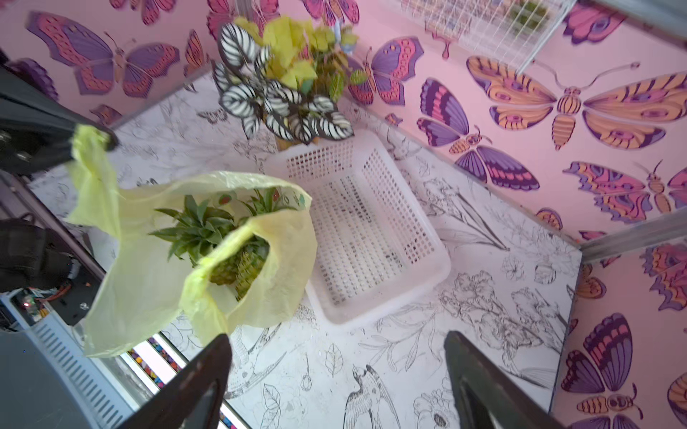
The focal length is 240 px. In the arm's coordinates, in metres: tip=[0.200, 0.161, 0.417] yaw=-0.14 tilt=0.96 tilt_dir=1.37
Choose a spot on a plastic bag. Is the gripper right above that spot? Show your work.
Plastic bag: at (115, 207)
Where the gripper would land: (320, 349)
Gap right in the picture ≈ -0.199 m
Gap up in the picture ≈ 0.105 m
Picture right, in the arm's axes = (cos(yaw), sin(yaw)) = (cos(-0.14), sin(-0.14)) = (0.990, -0.140)
Picture up, in the arm's axes = (-sin(yaw), cos(yaw)) = (0.140, 0.990)
Move = gap right · picture right + gap up · picture up = -0.199 · (0.990, -0.140) + 0.105 · (0.140, 0.990) = (-0.182, 0.132) m
Target = tip + move = (0.200, 0.161) + (-0.182, 0.132) = (0.018, 0.293) m
Distance to move = √((-0.182)² + 0.132²) = 0.225 m
Lined up (within 0.02 m)? 0.225 ≥ 0.02, so no
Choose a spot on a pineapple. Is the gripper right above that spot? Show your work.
Pineapple: at (204, 225)
Where the gripper would land: (320, 349)
Gap right in the picture ≈ -0.172 m
Gap up in the picture ≈ 0.140 m
Picture right, in the arm's axes = (cos(yaw), sin(yaw)) = (cos(-0.14), sin(-0.14)) = (0.990, -0.140)
Picture up, in the arm's axes = (-sin(yaw), cos(yaw)) = (0.140, 0.990)
Move = gap right · picture right + gap up · picture up = -0.172 · (0.990, -0.140) + 0.140 · (0.140, 0.990) = (-0.151, 0.163) m
Target = tip + move = (0.200, 0.161) + (-0.151, 0.163) = (0.049, 0.324) m
Distance to move = √((-0.151)² + 0.163²) = 0.222 m
Lined up (within 0.02 m)? 0.222 ≥ 0.02, so no
